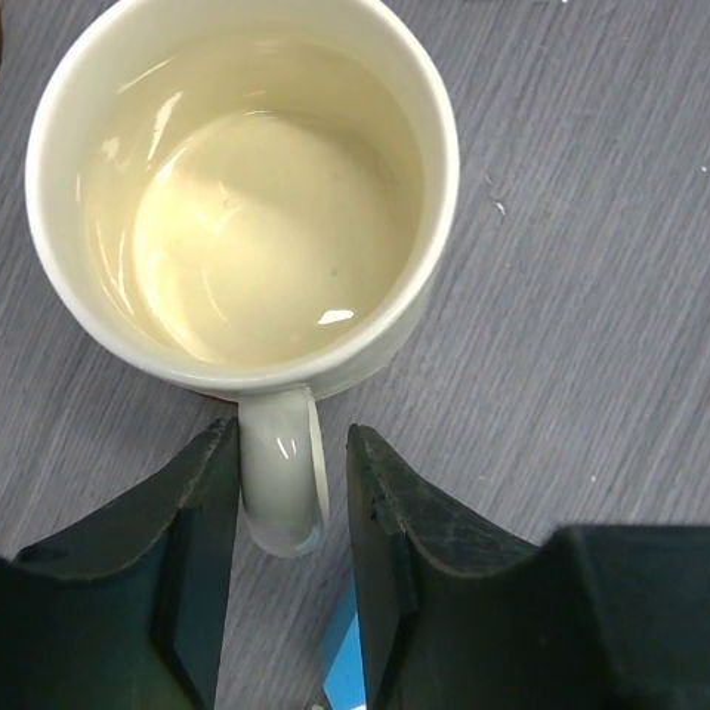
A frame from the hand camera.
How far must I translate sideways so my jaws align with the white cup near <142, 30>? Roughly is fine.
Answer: 0.03 m left
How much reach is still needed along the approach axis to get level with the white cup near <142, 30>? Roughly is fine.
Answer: 0.06 m
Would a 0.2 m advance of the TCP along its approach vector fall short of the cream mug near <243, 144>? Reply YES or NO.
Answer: NO
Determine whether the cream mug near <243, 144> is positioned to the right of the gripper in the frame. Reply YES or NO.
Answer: NO
